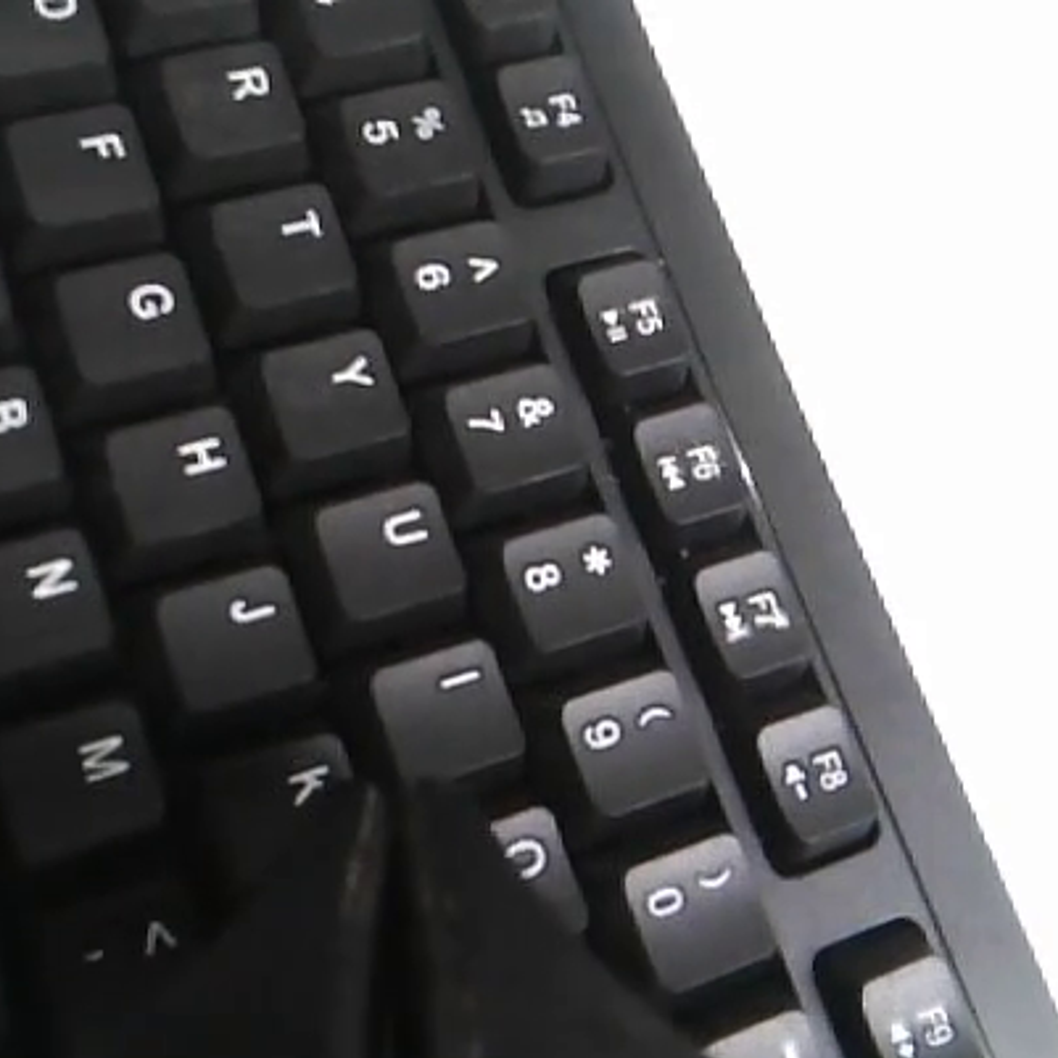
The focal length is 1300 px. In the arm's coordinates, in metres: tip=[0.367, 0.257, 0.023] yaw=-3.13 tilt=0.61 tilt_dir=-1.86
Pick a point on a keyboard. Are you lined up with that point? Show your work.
Keyboard: at (138, 394)
Where the gripper would land, going straight down: (364, 936)
Gap right in the image ≈ -0.025 m
Gap up in the image ≈ 0.057 m
Image right, in the arm's axes = (cos(yaw), sin(yaw)) = (cos(-3.13), sin(-3.13)) = (-1.000, -0.012)
Image up, in the arm's axes = (-sin(yaw), cos(yaw)) = (0.012, -1.000)
Move = gap right × image right + gap up × image up = -0.025 × (-1.000, -0.012) + 0.057 × (0.012, -1.000) = (0.026, -0.057) m
Goal = tip + move = (0.367, 0.257) + (0.026, -0.057) = (0.393, 0.200) m
Distance to move = √(0.026² + (-0.057)²) = 0.063 m
Lined up (within 0.02 m)? 0.063 ≥ 0.02, so no
